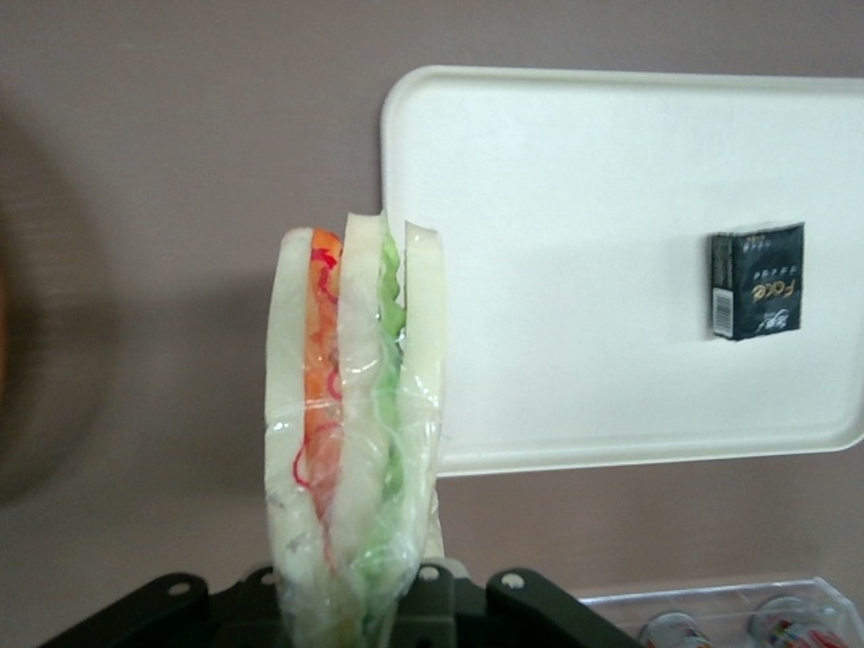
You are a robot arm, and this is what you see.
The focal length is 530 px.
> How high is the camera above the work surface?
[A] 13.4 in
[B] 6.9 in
A
